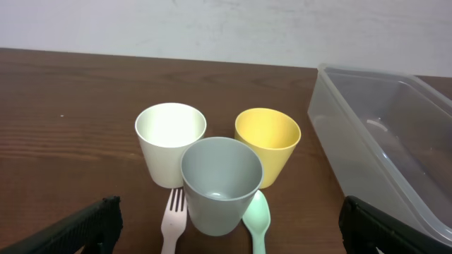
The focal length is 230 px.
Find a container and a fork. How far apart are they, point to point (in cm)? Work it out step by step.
Container: pixel (378, 112), depth ≈ 44.9 cm
Fork: pixel (174, 216), depth ≈ 25.1 cm
Difference across the image ≈ 37.8 cm
Depth difference = 44.9 - 25.1 = 19.8 cm
Distance = √(difference across the image² + depth difference²) = √(37.8² + 19.8²) = 42.7 cm
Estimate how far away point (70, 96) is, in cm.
40.8
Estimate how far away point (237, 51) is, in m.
0.59
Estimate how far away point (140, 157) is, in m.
0.32
